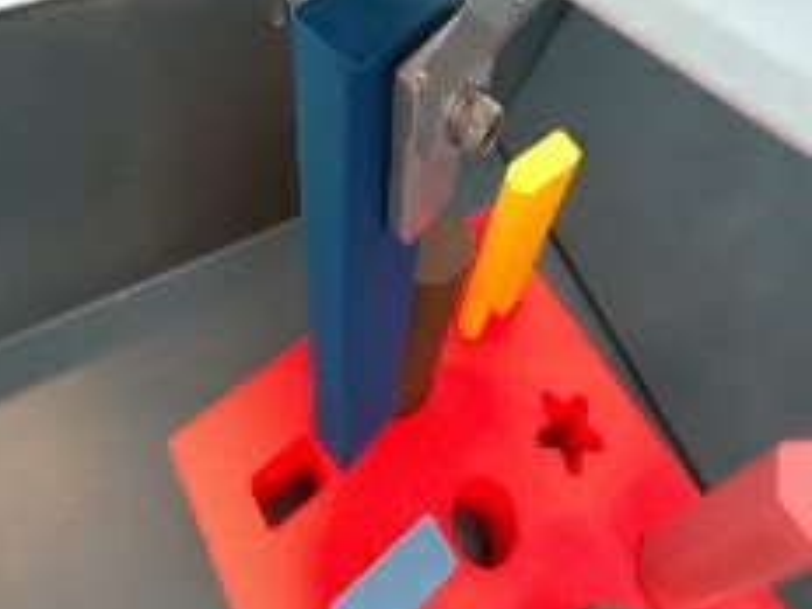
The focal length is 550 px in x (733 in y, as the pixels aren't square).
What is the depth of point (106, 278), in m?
0.368
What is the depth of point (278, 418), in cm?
29.6
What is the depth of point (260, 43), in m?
0.341
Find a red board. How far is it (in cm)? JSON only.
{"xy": [572, 540], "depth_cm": 27.9}
